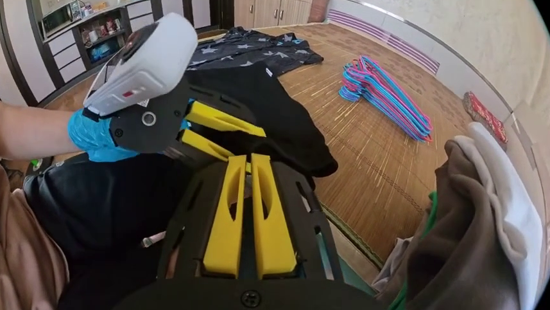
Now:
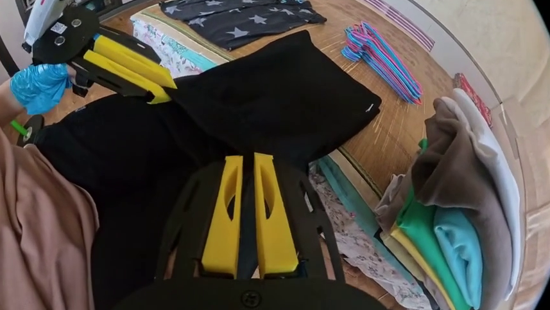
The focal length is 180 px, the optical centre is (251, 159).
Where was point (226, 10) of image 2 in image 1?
[219, 58]
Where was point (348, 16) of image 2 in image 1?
[348, 51]
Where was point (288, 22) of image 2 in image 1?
[281, 66]
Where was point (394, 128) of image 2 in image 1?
[401, 176]
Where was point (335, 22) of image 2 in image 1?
[333, 59]
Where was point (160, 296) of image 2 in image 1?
on the gripper
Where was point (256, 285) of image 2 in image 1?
on the gripper
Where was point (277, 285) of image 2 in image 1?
on the gripper
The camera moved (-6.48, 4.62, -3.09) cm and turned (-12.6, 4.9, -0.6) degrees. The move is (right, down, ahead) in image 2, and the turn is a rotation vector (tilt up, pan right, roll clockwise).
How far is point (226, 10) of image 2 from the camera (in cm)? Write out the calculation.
In image 1: (219, 58)
Lens distortion: too large to triangulate
Depth: about 47.3 cm
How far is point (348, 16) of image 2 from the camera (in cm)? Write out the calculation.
In image 1: (348, 51)
Lens distortion: too large to triangulate
Depth: about 71.3 cm
